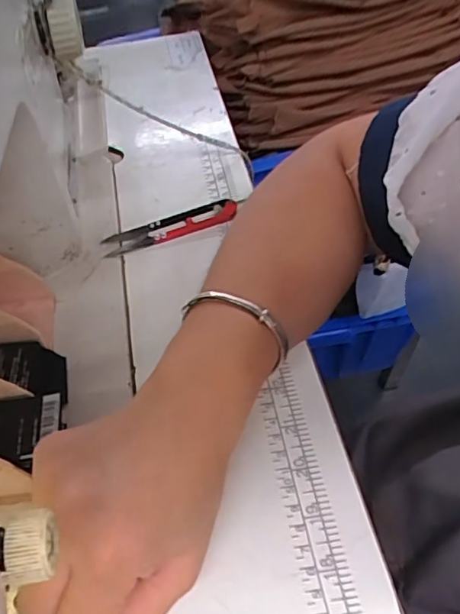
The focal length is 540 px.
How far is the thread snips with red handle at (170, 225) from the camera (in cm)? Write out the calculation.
Edge pixels: (104, 255), (237, 211)
True span ≈ 10.7 cm
Span in the image = √((237 - 104)² + (255 - 211)²) = 140 px
Depth = focal length · true span / span in the image = 540 · 10.7 / 140 = 41.3 cm
